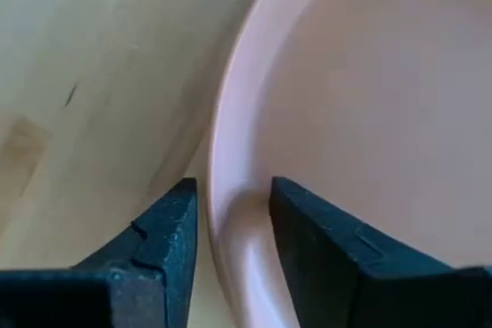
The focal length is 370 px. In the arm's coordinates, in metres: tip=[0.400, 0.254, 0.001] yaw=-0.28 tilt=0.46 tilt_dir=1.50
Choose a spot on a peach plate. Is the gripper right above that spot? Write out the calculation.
Peach plate: at (390, 101)
Spot straight below the gripper: (241, 193)
Offset right in the picture ≈ 0.043 m
Offset up in the picture ≈ 0.027 m
Picture right, in the arm's axes = (cos(yaw), sin(yaw)) = (cos(-0.28), sin(-0.28)) = (0.961, -0.276)
Picture up, in the arm's axes = (-sin(yaw), cos(yaw)) = (0.276, 0.961)
Move = offset right × picture right + offset up × picture up = 0.043 × (0.961, -0.276) + 0.027 × (0.276, 0.961) = (0.049, 0.014) m
Target = tip + move = (0.400, 0.254) + (0.049, 0.014) = (0.449, 0.268) m
Distance to move = √(0.049² + 0.014²) = 0.051 m
Lined up (within 0.02 m)? 0.051 ≥ 0.02, so no
